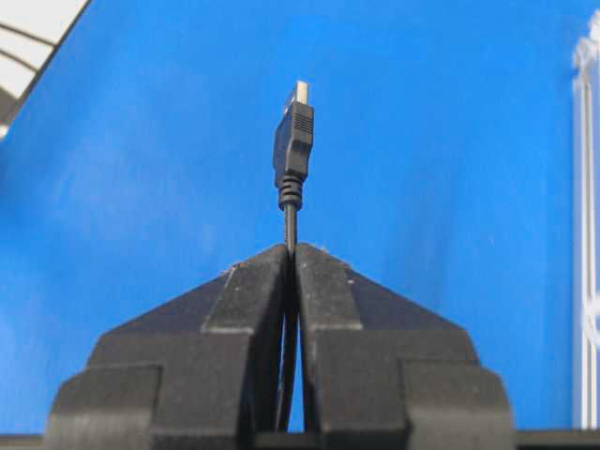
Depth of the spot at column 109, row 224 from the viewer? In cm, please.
26.0
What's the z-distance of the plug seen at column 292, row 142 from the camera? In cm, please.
16.6
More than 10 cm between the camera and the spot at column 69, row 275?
yes
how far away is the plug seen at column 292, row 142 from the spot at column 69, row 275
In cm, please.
13.1
